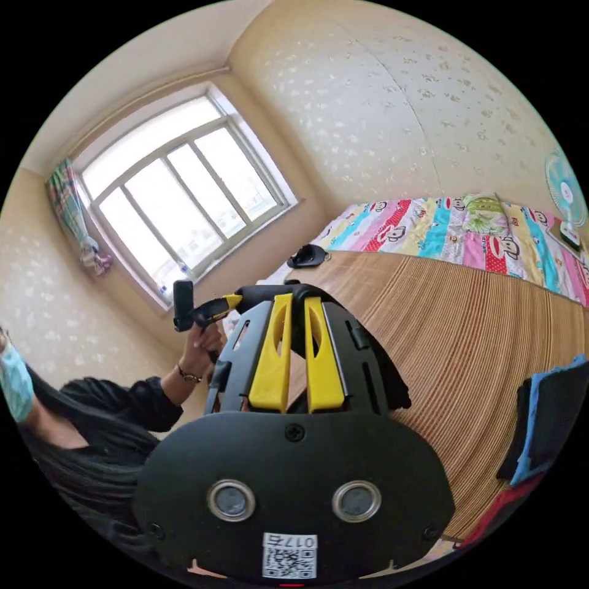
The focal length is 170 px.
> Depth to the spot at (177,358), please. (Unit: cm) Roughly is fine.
157 cm
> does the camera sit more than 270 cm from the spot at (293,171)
no
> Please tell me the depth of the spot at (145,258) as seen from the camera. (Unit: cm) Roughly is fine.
130 cm
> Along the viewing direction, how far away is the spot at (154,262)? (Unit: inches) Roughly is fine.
54 in
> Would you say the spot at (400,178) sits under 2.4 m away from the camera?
yes
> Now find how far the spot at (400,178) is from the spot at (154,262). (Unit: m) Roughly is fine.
2.34 m
